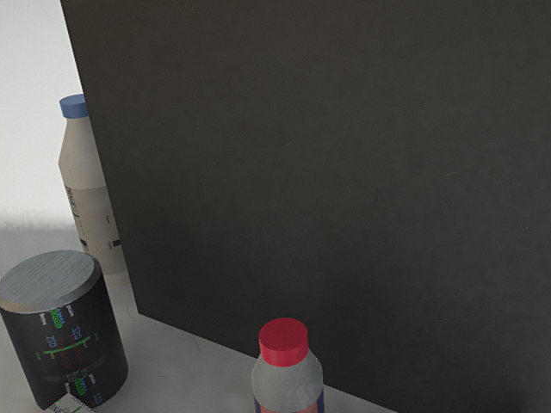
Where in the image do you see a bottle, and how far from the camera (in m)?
(287, 371), 0.351 m

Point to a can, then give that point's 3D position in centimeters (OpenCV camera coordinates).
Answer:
(63, 328), at (-14.8, 8.5, 41.2)

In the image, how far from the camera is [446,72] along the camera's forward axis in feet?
0.958

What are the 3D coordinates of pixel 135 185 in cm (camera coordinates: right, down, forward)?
(-11.2, -1.7, 46.9)

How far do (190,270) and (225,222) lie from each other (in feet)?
0.238

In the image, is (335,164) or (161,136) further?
(161,136)

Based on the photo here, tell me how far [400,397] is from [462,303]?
107 millimetres

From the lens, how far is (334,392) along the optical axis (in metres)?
0.451

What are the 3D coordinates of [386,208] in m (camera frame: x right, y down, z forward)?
(0.068, 0.001, 0.350)

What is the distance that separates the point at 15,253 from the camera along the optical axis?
670 mm

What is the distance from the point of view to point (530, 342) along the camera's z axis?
1.111ft

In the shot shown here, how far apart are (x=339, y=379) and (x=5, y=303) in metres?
0.248

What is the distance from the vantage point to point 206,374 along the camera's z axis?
1.576 ft

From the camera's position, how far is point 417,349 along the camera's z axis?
39.0 cm

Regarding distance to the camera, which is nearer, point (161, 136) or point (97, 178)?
point (161, 136)

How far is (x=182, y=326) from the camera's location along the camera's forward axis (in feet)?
1.733

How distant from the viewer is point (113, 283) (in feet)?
1.957

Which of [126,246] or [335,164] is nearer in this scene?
[335,164]

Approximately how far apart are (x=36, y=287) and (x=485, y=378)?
31.3 centimetres
